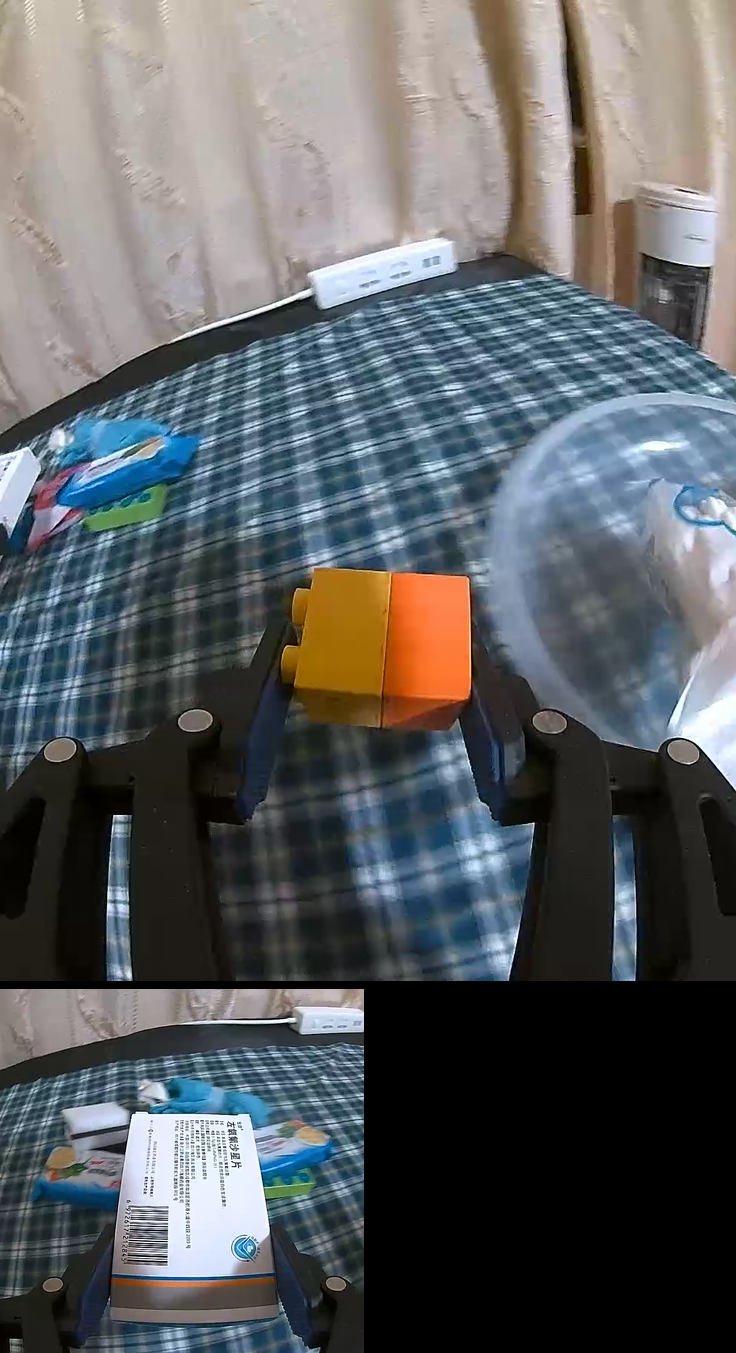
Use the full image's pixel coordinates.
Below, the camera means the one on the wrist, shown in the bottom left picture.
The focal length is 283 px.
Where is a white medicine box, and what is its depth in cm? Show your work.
Position in the image: (193, 1199)
Opposite edges: (116, 1218), (268, 1218)
Size in pixels = 268 − 116 = 152 px
Actual size ≈ 6.1 cm
Depth = focal length × actual size / size in pixels = 283 × 6.1 / 152 = 11.4 cm
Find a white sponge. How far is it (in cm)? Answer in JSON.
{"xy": [94, 1122], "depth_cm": 22.0}
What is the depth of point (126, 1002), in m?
0.377
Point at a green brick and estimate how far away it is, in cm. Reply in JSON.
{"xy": [289, 1188], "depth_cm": 20.6}
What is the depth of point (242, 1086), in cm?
31.8
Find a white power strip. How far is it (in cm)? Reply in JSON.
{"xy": [330, 1019], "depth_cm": 43.5}
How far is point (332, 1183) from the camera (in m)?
0.221
